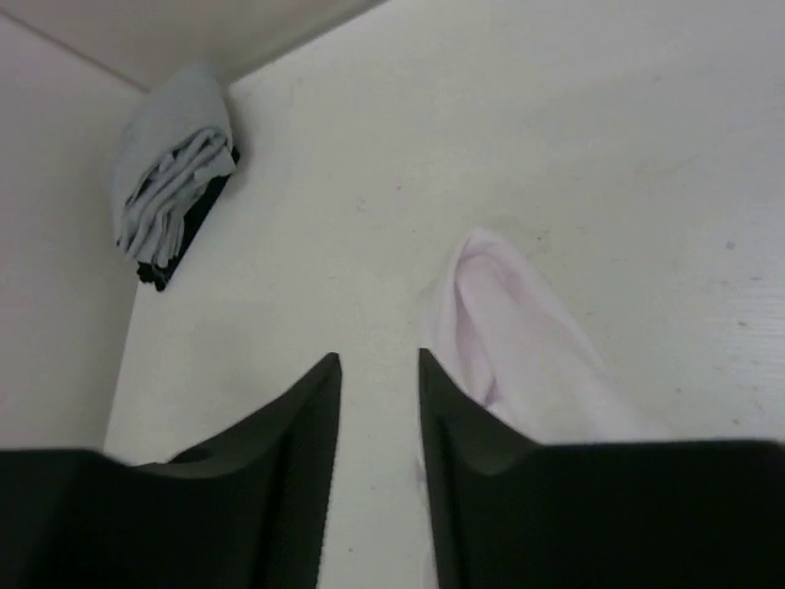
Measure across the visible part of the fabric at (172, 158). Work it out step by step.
Actual span ≈ 22.1 cm
Opposite edges: (117, 242), (219, 88)
Span in the image = √((219 − 117)² + (242 − 88)²) = 185 px
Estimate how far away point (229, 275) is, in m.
0.528
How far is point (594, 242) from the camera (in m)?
0.285
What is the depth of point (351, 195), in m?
0.429
